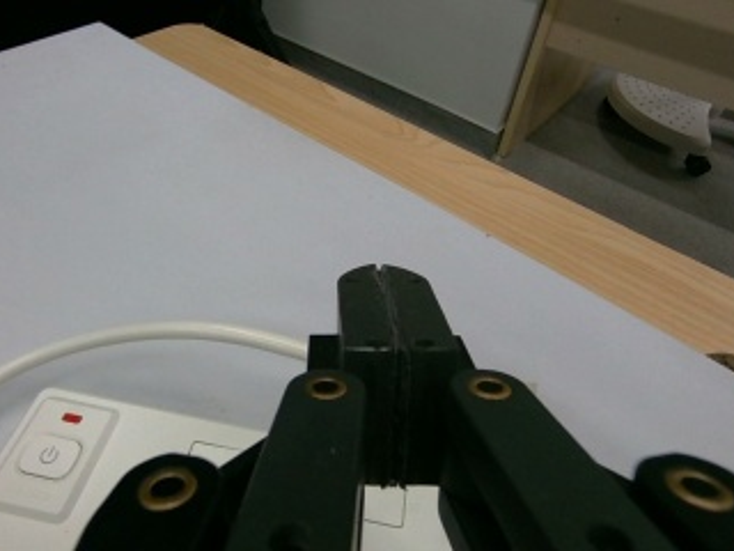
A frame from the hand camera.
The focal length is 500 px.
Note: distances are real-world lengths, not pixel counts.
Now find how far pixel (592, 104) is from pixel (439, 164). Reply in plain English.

About 1629 millimeters, straight-line.

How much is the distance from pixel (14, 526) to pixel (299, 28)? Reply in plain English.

Estimated: 1705 millimeters.

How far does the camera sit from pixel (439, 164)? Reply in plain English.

The camera is 371 millimeters from pixel (439, 164).

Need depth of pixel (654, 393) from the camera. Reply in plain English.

Somewhere near 230 millimeters.

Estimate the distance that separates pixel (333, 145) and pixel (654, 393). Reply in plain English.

Estimated: 259 millimeters.

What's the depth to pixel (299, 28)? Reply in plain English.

It's 1601 millimeters away.

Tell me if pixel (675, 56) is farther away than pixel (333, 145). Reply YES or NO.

YES.

